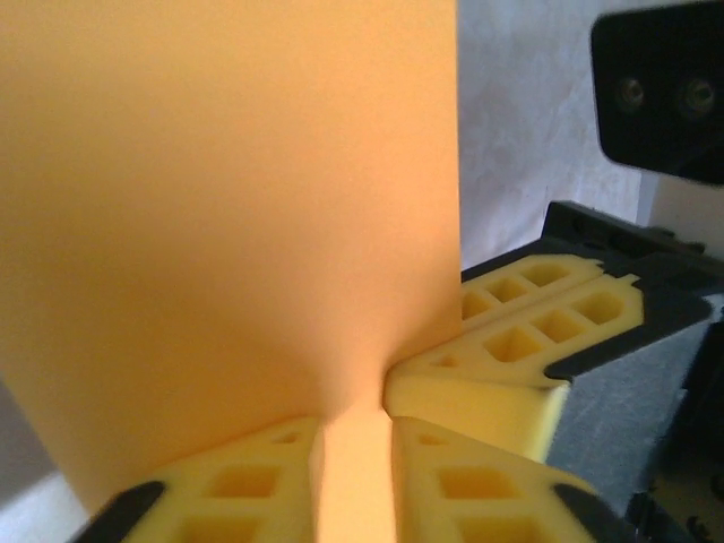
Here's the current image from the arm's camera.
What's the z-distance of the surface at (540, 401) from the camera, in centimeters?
The distance between the lens and the surface at (540, 401) is 8.7 centimeters.

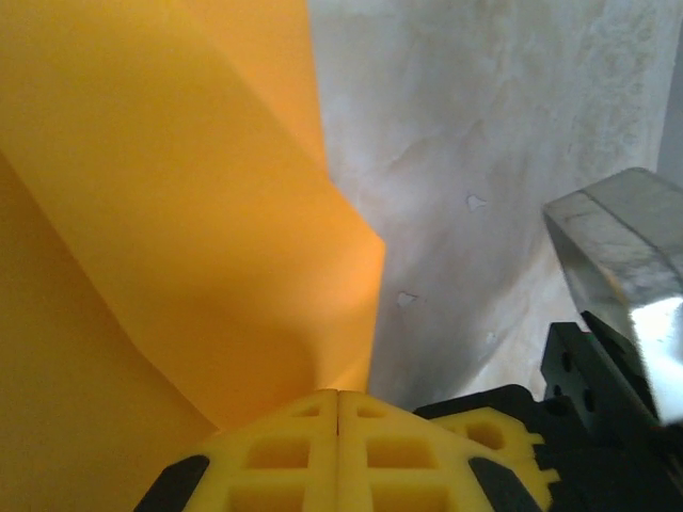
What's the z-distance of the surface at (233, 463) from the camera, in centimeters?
The distance between the lens and the surface at (233, 463) is 6.3 centimeters.

